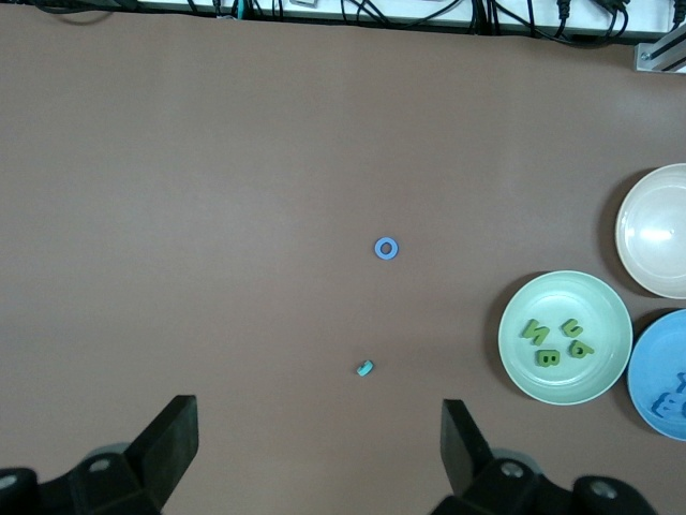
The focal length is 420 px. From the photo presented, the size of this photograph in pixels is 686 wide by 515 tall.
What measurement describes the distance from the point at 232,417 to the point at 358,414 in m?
0.193

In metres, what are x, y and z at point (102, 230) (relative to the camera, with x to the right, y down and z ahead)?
(-0.369, -0.048, 0.623)

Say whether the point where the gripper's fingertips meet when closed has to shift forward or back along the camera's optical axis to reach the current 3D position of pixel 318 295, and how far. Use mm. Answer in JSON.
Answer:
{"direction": "forward", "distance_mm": 462}

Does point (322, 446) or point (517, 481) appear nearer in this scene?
point (517, 481)

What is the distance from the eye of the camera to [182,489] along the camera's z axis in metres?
0.634

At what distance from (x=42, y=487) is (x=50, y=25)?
2.460 feet

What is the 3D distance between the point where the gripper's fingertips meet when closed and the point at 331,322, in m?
0.465

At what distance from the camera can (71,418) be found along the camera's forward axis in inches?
24.80

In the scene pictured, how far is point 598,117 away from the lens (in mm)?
621

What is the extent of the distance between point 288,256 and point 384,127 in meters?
0.241

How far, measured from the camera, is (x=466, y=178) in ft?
2.043

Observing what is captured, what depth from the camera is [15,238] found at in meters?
0.623

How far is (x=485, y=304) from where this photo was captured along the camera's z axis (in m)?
0.628

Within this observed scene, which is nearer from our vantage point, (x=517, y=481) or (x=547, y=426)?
(x=517, y=481)

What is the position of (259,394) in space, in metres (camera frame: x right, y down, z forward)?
(-0.131, 0.201, 0.630)

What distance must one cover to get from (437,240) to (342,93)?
262 mm

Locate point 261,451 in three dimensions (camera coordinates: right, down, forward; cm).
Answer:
(-13.1, 28.9, 63.2)

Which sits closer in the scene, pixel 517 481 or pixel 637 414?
pixel 517 481

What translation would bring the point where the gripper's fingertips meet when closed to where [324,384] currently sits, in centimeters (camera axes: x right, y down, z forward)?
(-2.3, 12.3, 46.6)

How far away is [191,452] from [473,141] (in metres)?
0.590

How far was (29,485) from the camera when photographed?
0.097 meters

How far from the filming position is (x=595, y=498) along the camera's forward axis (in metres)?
0.093

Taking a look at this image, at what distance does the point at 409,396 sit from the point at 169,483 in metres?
0.542

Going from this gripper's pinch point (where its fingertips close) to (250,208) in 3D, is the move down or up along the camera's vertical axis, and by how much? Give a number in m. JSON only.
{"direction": "up", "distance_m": 0.142}

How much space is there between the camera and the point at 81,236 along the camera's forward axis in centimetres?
62.3
